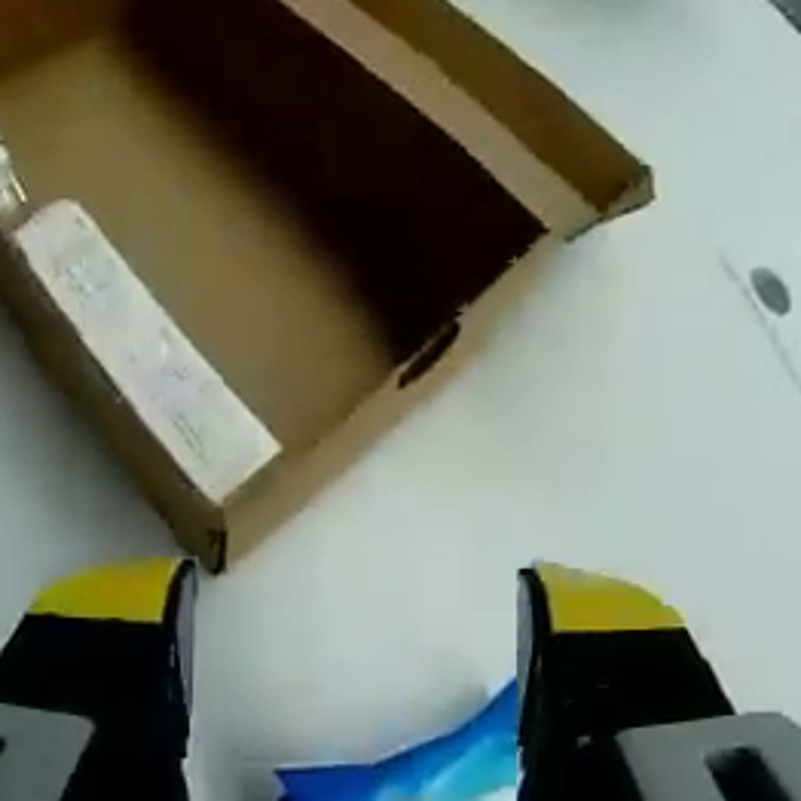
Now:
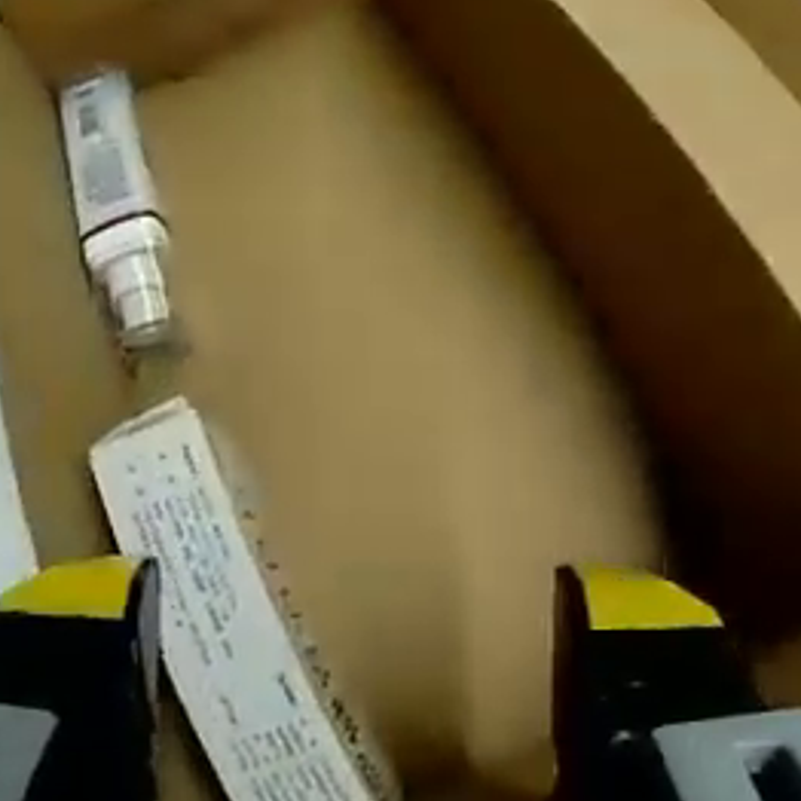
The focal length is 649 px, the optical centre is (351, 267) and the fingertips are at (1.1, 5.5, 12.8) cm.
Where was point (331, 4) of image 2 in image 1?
[102, 25]
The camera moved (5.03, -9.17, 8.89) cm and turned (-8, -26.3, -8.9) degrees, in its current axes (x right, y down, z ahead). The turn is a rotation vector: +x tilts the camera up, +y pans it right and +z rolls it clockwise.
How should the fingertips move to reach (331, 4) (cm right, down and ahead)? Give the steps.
Same point in image 1: (102, 25)
Lens distortion: too large to triangulate
Depth by eye ≈ 26.6 cm
Right of the camera ≈ -0.9 cm
Down from the camera ≈ -11.4 cm
Offset = (right, down, depth) - fingertips = (-0.9, -11.4, 26.6) - (1.1, 5.5, 12.8) = (-2.0, -16.9, 13.8) cm
Between the fingers? no
